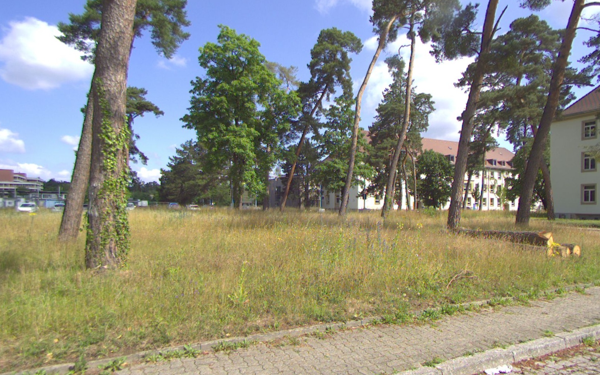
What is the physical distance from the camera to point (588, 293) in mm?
6280

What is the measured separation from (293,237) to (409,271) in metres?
2.98

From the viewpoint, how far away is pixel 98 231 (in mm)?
5743

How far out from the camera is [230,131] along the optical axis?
36093 mm

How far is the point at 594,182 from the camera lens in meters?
42.0

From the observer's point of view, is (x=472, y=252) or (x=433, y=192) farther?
(x=433, y=192)

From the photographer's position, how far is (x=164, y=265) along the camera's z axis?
6.16 m

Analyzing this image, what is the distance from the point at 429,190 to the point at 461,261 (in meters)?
71.5

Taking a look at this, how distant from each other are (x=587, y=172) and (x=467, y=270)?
46.8 metres

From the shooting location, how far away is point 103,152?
576 centimetres

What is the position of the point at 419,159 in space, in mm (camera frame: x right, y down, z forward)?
(24292, -5474, 77163)

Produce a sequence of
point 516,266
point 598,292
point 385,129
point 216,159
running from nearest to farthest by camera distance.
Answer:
point 598,292 < point 516,266 < point 216,159 < point 385,129

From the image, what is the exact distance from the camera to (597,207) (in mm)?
41661

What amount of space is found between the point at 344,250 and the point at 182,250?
3426 millimetres

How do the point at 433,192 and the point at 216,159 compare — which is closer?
the point at 216,159

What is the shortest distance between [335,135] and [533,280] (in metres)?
36.1

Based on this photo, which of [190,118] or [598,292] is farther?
[190,118]

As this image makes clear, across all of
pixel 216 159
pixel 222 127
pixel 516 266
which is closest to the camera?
pixel 516 266

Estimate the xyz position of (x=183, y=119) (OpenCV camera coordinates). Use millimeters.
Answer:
(-12624, -6993, 41093)

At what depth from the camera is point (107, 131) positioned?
18.8 ft

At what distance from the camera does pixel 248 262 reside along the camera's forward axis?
674 cm

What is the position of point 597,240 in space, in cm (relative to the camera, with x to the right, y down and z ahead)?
(870, 149, 1102)

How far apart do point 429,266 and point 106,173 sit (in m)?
5.43
